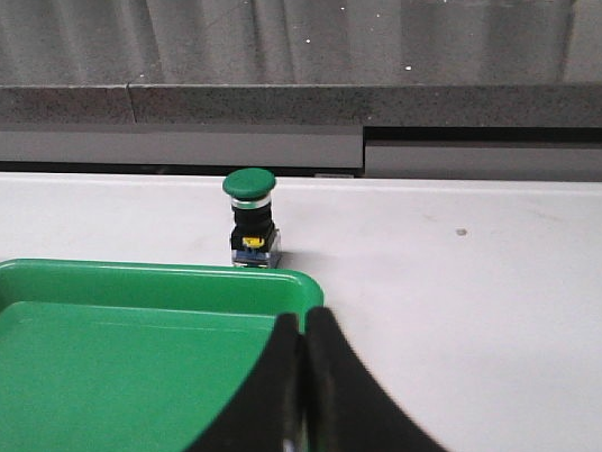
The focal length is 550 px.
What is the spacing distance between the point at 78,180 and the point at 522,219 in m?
0.436

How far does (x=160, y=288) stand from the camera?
391 mm

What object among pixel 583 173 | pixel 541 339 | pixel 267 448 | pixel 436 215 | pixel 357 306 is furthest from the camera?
pixel 583 173

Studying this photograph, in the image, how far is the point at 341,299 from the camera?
0.395 meters

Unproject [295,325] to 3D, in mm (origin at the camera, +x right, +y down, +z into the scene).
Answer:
(-1, 19, 106)

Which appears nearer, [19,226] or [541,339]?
[541,339]

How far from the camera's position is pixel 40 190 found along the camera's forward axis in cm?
56.3

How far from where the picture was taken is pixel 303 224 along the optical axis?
0.483 meters

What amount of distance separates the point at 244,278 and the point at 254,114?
198 mm

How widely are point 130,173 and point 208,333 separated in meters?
0.285

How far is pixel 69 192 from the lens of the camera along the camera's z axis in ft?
1.822

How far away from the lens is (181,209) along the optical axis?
515mm

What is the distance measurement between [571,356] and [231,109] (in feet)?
1.136

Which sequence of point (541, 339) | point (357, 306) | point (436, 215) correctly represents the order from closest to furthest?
point (541, 339) → point (357, 306) → point (436, 215)

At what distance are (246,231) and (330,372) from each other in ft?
1.031

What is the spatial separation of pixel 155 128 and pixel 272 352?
49.7cm

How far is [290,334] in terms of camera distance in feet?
0.331

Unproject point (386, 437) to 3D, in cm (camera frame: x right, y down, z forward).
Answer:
(1.1, 2.6, 7.1)

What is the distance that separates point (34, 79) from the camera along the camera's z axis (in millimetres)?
558

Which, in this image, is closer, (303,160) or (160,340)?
(160,340)

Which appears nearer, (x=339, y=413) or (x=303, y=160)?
(x=339, y=413)

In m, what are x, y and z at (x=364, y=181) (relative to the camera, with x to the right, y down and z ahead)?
(0.062, -0.044, 0.541)

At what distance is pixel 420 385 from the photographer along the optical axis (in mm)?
327
